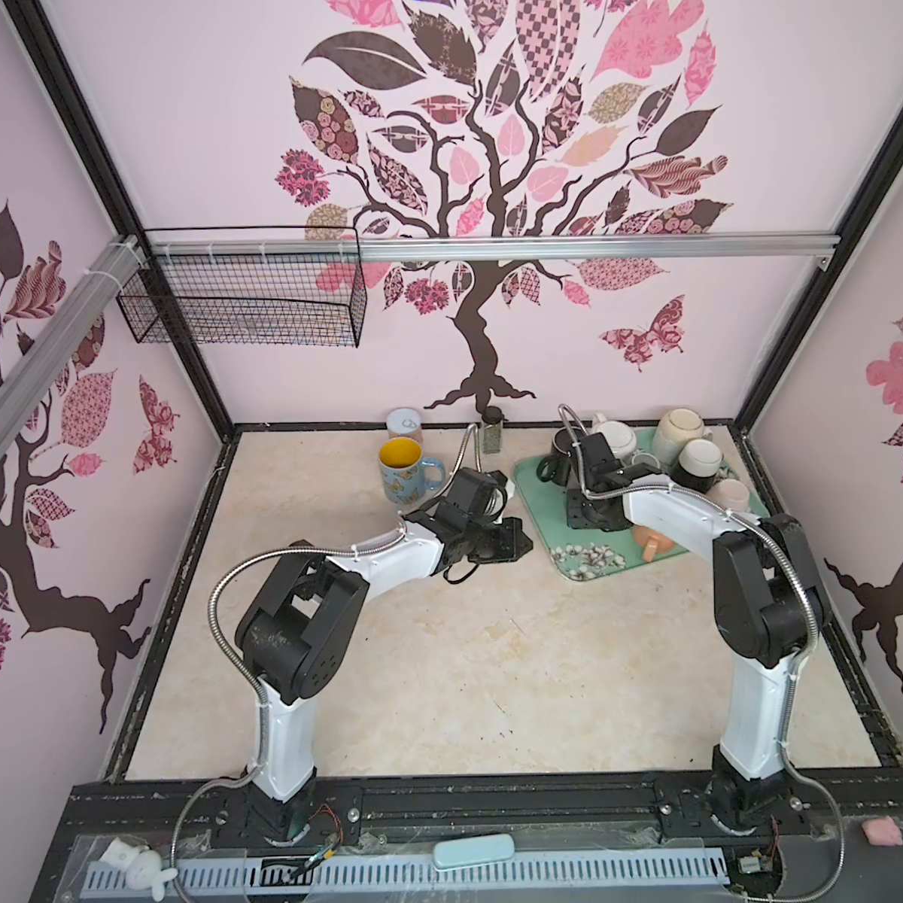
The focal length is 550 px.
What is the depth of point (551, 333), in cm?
112.3
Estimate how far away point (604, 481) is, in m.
0.76
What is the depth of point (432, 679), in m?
0.88
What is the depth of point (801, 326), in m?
1.05
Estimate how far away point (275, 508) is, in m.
1.09
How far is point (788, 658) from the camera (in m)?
0.56
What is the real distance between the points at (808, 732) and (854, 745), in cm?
7.0
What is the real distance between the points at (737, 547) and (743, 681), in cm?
17.2
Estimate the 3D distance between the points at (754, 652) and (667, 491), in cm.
20.7
